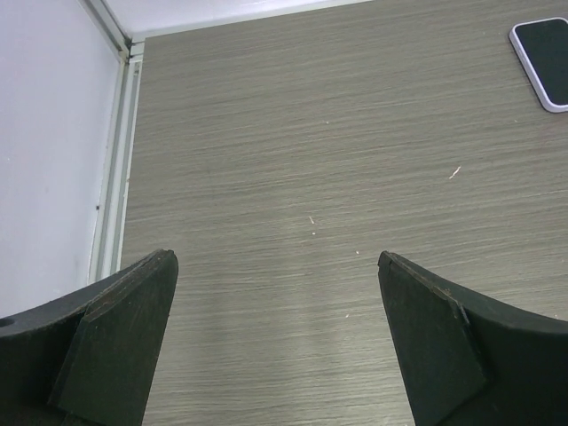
Query: distance camera point (64, 386)
(A) 3.9 centimeters (B) 7.1 centimeters
Result: B
Query: From this vantage point, how far off is point (204, 218)?
(A) 423.9 centimeters (B) 93.7 centimeters (C) 44.0 centimeters (D) 199.3 centimeters
Result: C
Query: How far away does point (497, 346) sit from the point where this was shot?
(A) 6.9 centimeters (B) 14.5 centimeters
Result: A
Query: Depth check: which is nearer the camera, point (355, 183) or point (164, 120)?
(A) point (164, 120) (B) point (355, 183)
Result: B
Query: Who's closer to the camera, point (242, 177) or point (445, 264)?
(A) point (242, 177) (B) point (445, 264)
Result: B
Query: How far is point (242, 177) located from point (164, 120)?
(A) 16.0 centimeters (B) 7.9 centimeters
Result: A
